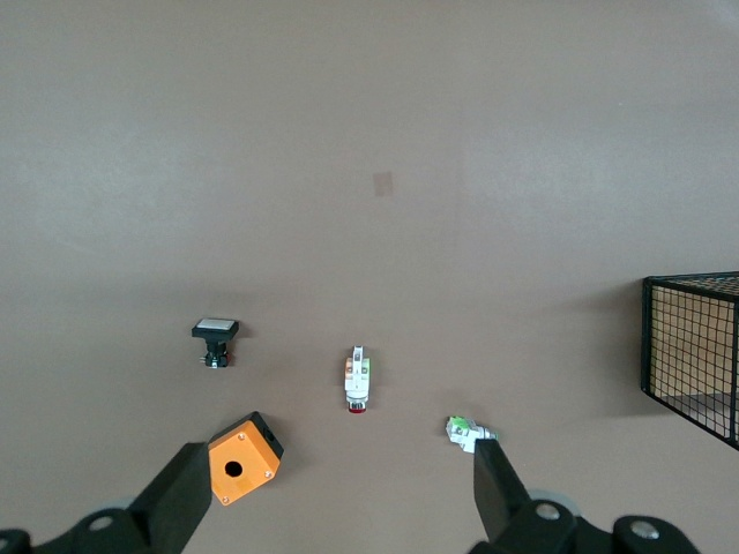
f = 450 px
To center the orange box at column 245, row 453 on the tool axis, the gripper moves 14.4 cm left and 17.5 cm down.
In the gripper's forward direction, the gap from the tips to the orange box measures 35.6 cm.
